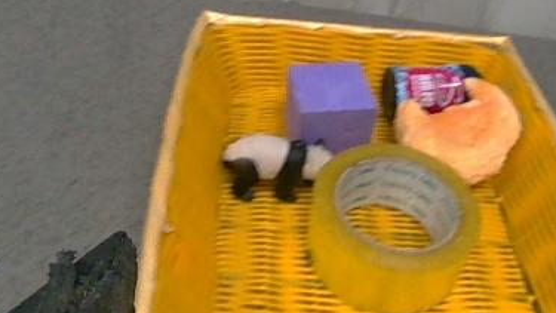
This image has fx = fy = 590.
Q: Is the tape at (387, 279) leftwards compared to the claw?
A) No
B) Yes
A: A
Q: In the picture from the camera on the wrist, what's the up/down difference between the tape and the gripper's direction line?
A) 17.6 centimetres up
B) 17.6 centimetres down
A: B
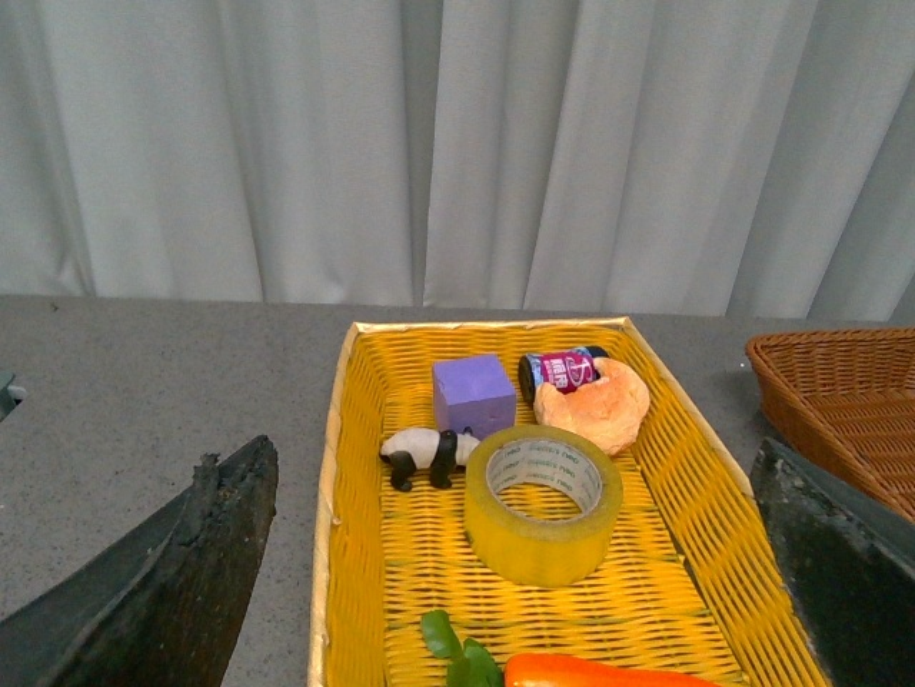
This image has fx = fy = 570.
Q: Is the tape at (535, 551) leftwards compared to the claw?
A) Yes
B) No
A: B
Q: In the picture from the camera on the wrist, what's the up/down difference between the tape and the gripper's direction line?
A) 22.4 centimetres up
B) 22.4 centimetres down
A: B
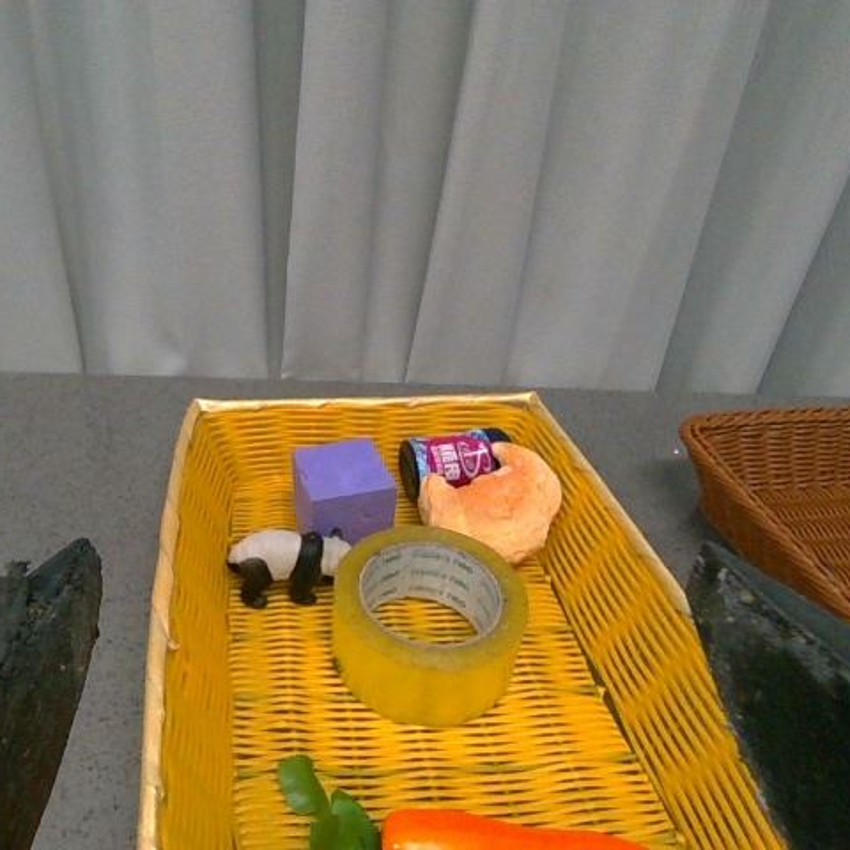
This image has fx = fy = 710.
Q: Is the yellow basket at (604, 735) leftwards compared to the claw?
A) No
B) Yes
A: A
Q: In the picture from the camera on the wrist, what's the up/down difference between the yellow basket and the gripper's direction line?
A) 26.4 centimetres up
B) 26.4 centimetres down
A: B
